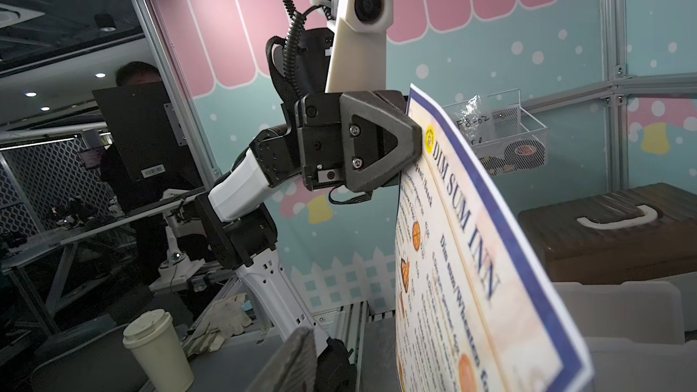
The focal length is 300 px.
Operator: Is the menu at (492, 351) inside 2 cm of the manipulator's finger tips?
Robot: no
